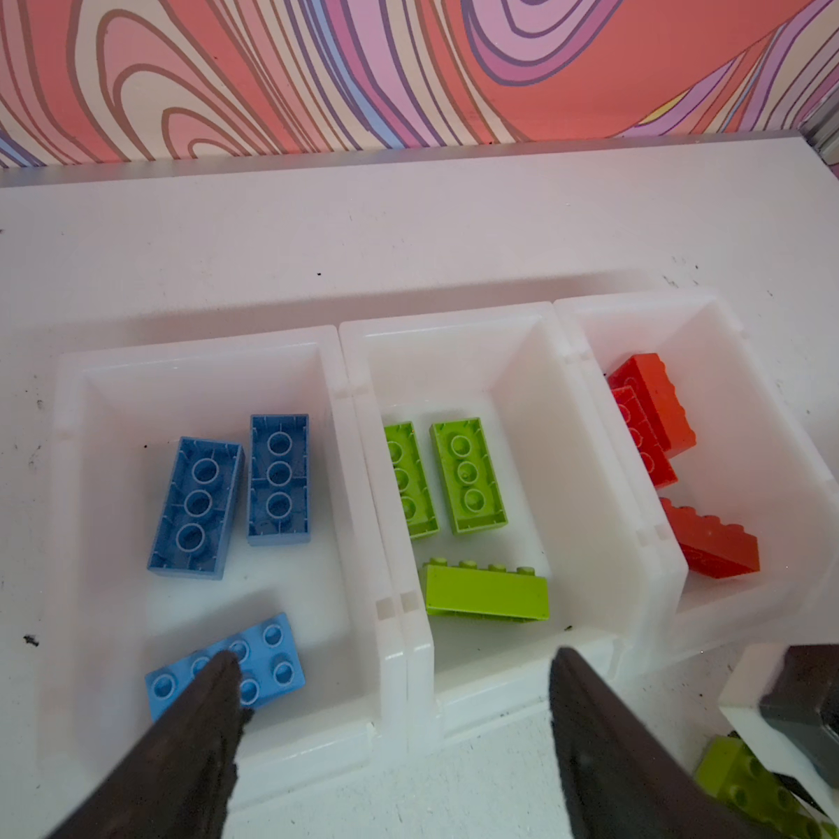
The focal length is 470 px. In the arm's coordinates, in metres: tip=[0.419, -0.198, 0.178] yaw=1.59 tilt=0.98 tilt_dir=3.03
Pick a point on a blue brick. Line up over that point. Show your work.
Blue brick: pixel (277, 493)
Spot straight below the gripper: (329, 686)
Gap right in the picture: about -0.033 m
Gap up in the picture: about 0.082 m
Picture right, in the arm's axes = (cos(yaw), sin(yaw)) = (cos(1.59), sin(1.59)) = (-0.019, 1.000)
Picture up, in the arm's axes = (-sin(yaw), cos(yaw)) = (-1.000, -0.019)
Move = gap right * picture right + gap up * picture up = -0.033 * (-0.019, 1.000) + 0.082 * (-1.000, -0.019) = (-0.081, -0.035) m
Target = tip + move = (0.419, -0.198) + (-0.081, -0.035) = (0.338, -0.233) m
Distance to move = sqrt((-0.081)^2 + (-0.035)^2) = 0.088 m
Already lined up (within 0.02 m)? 0.088 >= 0.02, so no
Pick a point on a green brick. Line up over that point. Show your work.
Green brick: pixel (459, 438)
Spot straight below the gripper: (329, 686)
Gap right in the picture: about 0.071 m
Gap up in the picture: about 0.125 m
Picture right, in the arm's axes = (cos(yaw), sin(yaw)) = (cos(1.59), sin(1.59)) = (-0.019, 1.000)
Picture up, in the arm's axes = (-sin(yaw), cos(yaw)) = (-1.000, -0.019)
Move = gap right * picture right + gap up * picture up = 0.071 * (-0.019, 1.000) + 0.125 * (-1.000, -0.019) = (-0.126, 0.069) m
Target = tip + move = (0.419, -0.198) + (-0.126, 0.069) = (0.293, -0.129) m
Distance to move = sqrt((-0.126)^2 + 0.069^2) = 0.144 m
Already lined up (within 0.02 m)? 0.144 >= 0.02, so no
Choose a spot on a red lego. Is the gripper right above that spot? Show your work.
Red lego: pixel (720, 549)
Spot straight below the gripper: (329, 686)
Gap right in the picture: about 0.216 m
Gap up in the picture: about 0.061 m
Picture right, in the arm's axes = (cos(yaw), sin(yaw)) = (cos(1.59), sin(1.59)) = (-0.019, 1.000)
Picture up, in the arm's axes = (-sin(yaw), cos(yaw)) = (-1.000, -0.019)
Move = gap right * picture right + gap up * picture up = 0.216 * (-0.019, 1.000) + 0.061 * (-1.000, -0.019) = (-0.065, 0.215) m
Target = tip + move = (0.419, -0.198) + (-0.065, 0.215) = (0.354, 0.017) m
Distance to move = sqrt((-0.065)^2 + 0.215^2) = 0.225 m
Lined up (within 0.02 m)? 0.225 >= 0.02, so no
